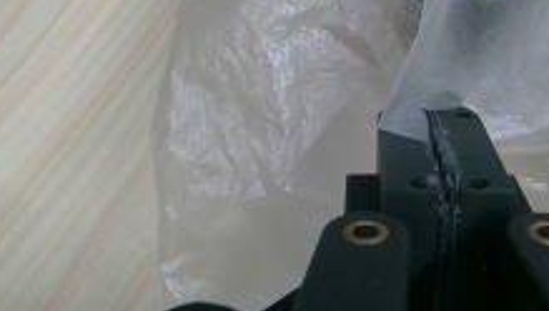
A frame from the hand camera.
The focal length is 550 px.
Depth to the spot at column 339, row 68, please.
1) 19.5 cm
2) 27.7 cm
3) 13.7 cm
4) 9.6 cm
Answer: 1
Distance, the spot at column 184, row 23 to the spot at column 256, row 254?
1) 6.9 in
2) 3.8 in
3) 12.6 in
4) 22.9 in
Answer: 2
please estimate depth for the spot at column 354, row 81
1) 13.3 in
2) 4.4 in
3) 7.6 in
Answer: 3
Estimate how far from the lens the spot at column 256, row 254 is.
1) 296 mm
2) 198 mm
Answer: 2
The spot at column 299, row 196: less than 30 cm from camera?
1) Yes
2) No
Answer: 1
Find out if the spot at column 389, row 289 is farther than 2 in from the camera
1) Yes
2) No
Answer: 1
